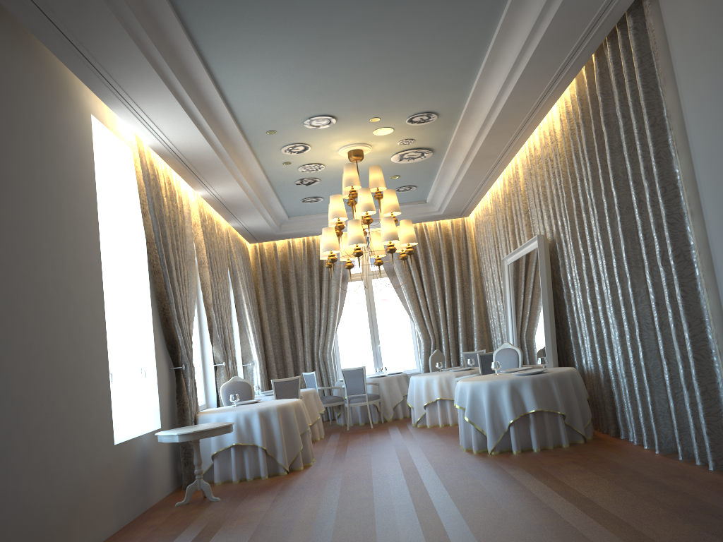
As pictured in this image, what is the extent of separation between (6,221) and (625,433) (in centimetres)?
653

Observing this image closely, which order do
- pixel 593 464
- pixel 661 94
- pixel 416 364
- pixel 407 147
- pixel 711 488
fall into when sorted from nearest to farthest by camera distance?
pixel 711 488 < pixel 661 94 < pixel 593 464 < pixel 407 147 < pixel 416 364

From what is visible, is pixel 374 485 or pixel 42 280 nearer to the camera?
pixel 42 280

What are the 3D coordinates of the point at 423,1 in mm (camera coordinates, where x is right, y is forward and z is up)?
(545, 5523, 2382)

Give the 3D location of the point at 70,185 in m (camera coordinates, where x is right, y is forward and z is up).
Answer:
(-2.63, 5.65, 0.77)

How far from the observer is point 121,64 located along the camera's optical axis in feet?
17.9

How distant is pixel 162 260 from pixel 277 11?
3.51 m

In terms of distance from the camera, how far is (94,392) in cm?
563

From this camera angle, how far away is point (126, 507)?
6.00 metres

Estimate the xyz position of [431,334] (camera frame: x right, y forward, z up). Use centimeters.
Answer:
(153, 1361, -137)

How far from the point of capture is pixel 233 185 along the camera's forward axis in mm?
9407

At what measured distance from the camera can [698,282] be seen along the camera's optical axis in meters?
5.36

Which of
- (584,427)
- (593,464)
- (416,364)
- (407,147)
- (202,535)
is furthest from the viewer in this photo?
(416,364)

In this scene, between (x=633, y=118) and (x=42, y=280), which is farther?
(x=633, y=118)

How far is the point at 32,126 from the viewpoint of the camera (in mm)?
5090

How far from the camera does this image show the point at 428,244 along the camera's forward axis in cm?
1400

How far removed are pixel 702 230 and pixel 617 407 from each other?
8.98 ft

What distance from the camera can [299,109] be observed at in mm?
7561

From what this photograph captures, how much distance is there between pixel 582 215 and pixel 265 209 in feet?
19.3

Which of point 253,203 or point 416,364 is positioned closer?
point 253,203

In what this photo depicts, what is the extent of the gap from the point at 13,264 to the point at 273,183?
622 centimetres

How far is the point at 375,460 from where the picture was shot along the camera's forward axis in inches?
306

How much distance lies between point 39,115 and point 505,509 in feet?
16.3
